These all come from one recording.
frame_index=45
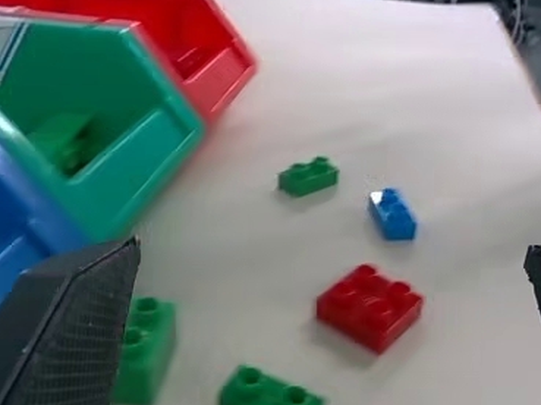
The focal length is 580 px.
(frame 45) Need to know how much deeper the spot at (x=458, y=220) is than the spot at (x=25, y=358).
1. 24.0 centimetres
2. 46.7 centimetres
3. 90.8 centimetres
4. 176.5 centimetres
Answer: 1.
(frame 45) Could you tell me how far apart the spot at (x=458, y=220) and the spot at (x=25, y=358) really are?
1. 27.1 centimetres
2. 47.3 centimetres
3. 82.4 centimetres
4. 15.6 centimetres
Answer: 1.
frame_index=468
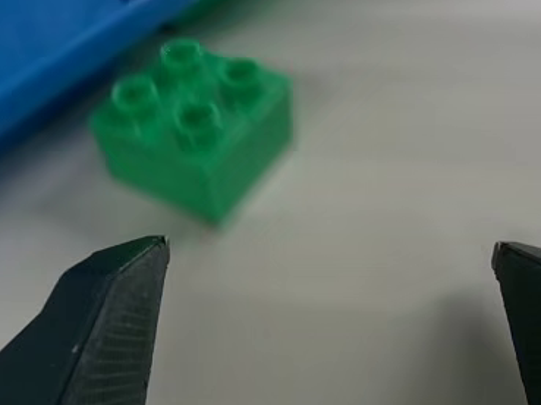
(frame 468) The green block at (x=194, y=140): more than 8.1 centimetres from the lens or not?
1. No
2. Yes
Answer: 2.
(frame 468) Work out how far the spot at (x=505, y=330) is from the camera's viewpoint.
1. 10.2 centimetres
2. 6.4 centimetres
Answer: 1.
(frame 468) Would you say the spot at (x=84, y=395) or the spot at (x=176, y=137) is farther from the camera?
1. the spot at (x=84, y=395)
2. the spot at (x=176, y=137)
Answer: 2.
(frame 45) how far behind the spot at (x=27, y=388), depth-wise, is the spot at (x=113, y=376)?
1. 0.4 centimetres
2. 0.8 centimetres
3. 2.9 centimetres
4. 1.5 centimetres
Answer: 3.
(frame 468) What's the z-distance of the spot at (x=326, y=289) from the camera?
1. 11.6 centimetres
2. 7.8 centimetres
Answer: 1.
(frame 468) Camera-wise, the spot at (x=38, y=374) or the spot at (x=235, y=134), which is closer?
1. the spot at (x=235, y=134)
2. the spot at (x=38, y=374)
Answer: 2.
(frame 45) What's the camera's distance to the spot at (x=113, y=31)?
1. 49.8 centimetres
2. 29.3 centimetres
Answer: 2.
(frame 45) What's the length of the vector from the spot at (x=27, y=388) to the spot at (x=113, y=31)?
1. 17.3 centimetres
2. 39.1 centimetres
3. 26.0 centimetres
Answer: 3.
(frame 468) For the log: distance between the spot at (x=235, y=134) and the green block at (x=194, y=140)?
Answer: 1.0 centimetres
